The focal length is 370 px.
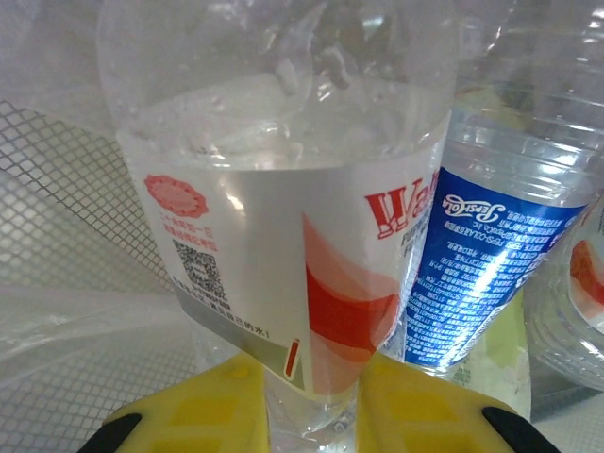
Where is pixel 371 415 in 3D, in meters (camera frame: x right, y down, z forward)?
(0.011, 0.032, 0.062)

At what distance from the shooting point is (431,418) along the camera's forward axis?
0.061 metres

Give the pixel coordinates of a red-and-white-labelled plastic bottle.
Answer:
(263, 235)

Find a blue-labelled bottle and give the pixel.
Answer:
(486, 274)

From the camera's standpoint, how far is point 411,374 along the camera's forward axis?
76 mm

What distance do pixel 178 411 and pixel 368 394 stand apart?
0.035 meters

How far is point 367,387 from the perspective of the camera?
0.071m

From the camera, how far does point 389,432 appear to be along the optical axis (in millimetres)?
57

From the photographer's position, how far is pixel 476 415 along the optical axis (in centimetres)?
6.0

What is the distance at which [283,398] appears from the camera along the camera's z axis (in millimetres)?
81

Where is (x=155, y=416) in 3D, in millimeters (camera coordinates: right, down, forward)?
(-26, 33, 63)

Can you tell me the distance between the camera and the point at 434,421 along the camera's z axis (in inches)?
2.37

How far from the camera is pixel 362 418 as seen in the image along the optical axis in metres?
0.067

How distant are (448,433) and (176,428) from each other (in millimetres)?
44

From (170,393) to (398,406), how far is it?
0.142 ft
